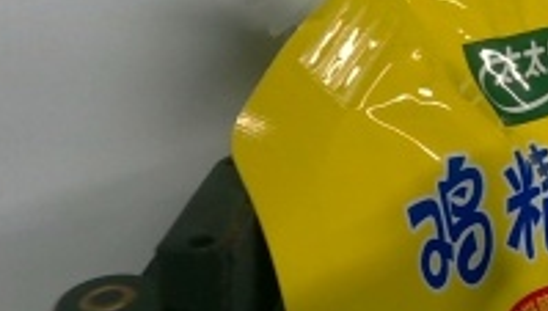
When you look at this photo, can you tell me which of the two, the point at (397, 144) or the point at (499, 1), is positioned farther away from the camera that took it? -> the point at (499, 1)
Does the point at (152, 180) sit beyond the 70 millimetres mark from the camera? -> yes
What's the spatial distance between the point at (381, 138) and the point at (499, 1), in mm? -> about 46 millimetres
